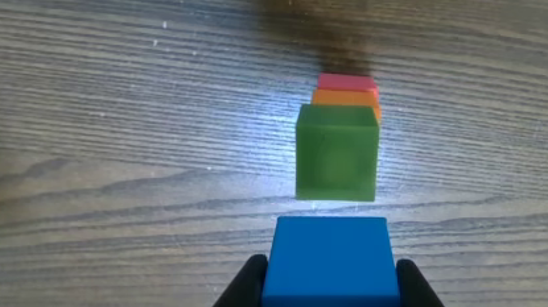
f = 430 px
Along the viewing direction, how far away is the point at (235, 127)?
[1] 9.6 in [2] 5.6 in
1
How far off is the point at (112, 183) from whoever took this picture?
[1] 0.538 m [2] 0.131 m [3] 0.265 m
3
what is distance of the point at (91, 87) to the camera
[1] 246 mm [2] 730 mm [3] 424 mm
1
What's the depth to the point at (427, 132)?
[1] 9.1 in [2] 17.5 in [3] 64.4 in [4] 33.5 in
1
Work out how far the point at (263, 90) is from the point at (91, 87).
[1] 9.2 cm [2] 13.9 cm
1
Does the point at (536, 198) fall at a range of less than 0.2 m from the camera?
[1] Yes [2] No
2
